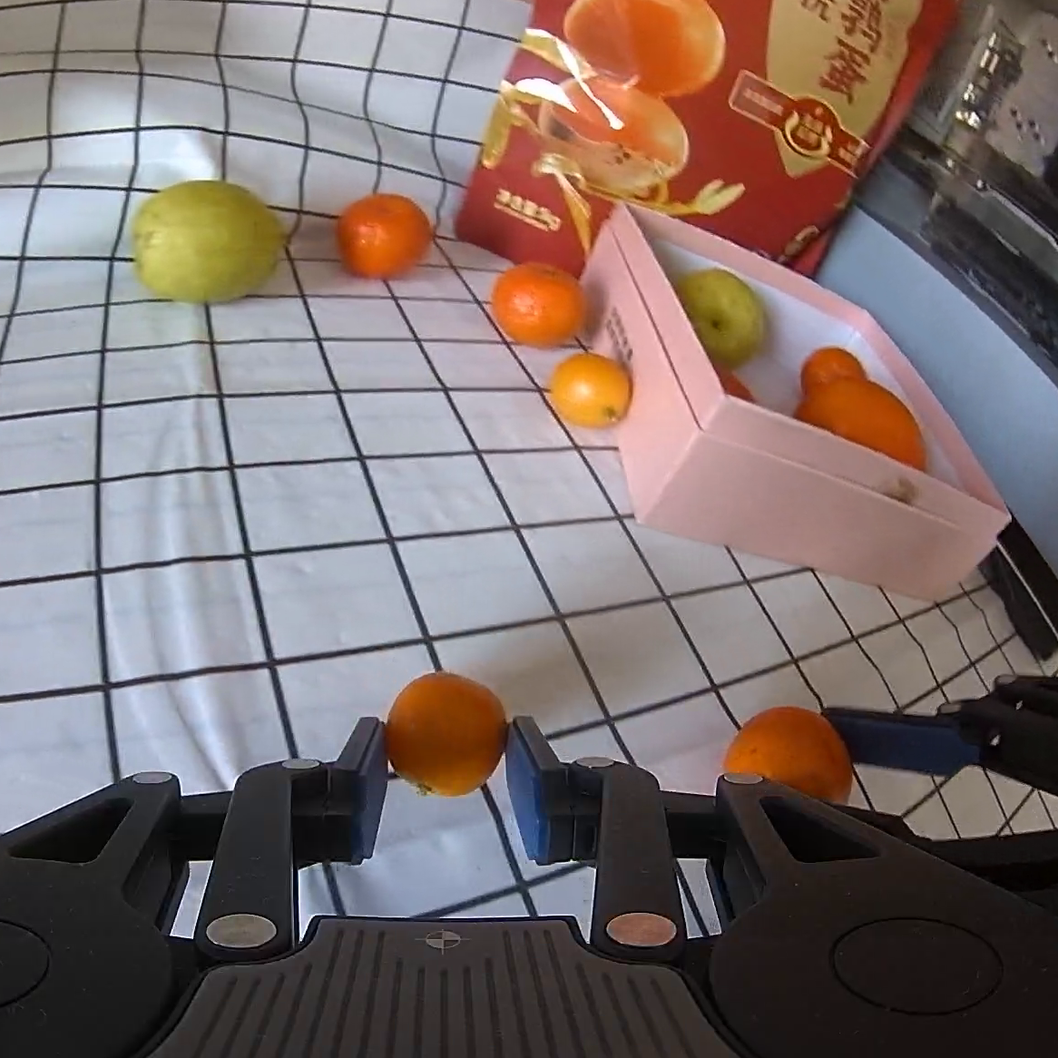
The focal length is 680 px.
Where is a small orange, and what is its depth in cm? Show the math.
Pixel: (445, 731)
Opposite edges: (426, 794), (462, 676)
Span in the image = sqrt((462 - 426)^2 + (794 - 676)^2) = 123 px
Physical span: about 2.7 cm
Depth = focal length * physical span / span in the image = 680 * 2.7 / 123 = 14.9 cm
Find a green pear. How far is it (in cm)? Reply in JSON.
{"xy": [207, 240], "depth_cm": 24.5}
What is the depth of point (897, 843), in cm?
6.8
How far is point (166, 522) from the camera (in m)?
0.205
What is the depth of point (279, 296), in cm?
30.2
